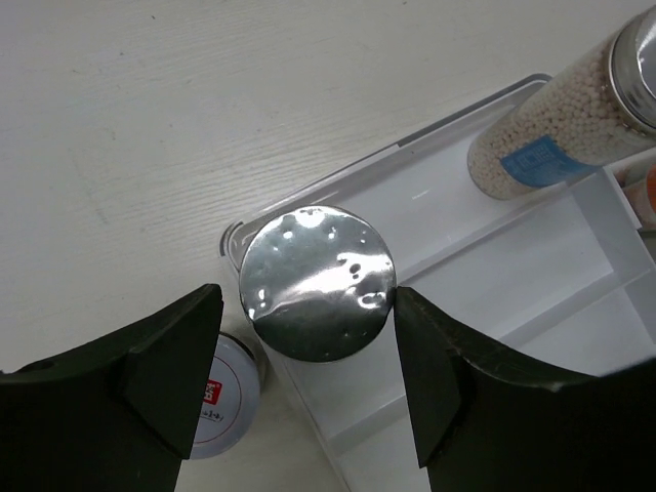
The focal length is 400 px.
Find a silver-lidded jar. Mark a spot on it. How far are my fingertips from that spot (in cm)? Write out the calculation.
Where the fingertips would meet: pixel (305, 295), depth ≈ 14.9 cm
Silver-lidded jar: pixel (590, 118), depth ≈ 19.5 cm
Ahead = object depth - fingertip depth = 19.5 - 14.9 = 4.6 cm
Right of the fingertips ≈ 13.8 cm
Down from the fingertips ≈ -8.1 cm
Total distance = √(ahead² + right² + down²) = √(4.6² + 13.8² + (-8.1)²) = 16.6 cm
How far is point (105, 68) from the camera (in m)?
0.305
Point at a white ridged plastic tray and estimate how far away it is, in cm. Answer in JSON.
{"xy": [547, 271], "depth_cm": 31.4}
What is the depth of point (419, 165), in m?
0.311
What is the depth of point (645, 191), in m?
0.274
